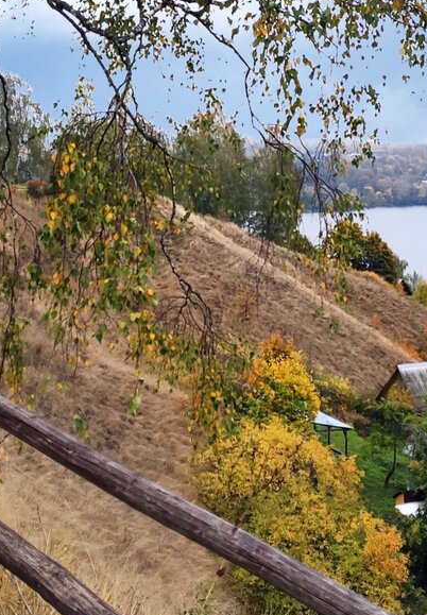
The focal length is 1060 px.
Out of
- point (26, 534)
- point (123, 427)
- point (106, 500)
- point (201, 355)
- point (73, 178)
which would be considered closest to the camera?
point (73, 178)

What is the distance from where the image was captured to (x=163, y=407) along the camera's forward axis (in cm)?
3875

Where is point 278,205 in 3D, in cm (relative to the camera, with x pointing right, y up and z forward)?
(56, 88, 909)

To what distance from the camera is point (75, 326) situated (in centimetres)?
887

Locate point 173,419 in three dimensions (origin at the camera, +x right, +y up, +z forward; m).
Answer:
(-1.45, -4.07, 38.69)

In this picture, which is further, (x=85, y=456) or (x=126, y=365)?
(x=126, y=365)

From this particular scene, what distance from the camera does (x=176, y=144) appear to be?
9.65 meters

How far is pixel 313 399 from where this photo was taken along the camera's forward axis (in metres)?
43.1

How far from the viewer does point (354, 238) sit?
9.27 metres

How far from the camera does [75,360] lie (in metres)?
8.83

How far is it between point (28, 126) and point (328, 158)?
283 cm

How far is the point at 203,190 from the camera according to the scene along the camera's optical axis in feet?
31.9

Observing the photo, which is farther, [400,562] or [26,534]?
[400,562]

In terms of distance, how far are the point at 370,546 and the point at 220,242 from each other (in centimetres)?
3468

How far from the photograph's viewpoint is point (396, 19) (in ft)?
30.8

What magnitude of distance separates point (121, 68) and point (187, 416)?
30218 millimetres

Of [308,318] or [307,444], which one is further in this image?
[308,318]

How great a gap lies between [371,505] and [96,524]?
19.4 meters

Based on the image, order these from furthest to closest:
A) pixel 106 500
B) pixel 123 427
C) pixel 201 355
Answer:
pixel 123 427 > pixel 106 500 > pixel 201 355

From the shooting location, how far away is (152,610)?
277 inches

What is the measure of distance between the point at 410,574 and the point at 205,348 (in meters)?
32.4

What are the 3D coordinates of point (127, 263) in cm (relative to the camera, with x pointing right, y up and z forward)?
(-63, 32, 782)

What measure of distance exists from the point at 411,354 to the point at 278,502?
46739 mm
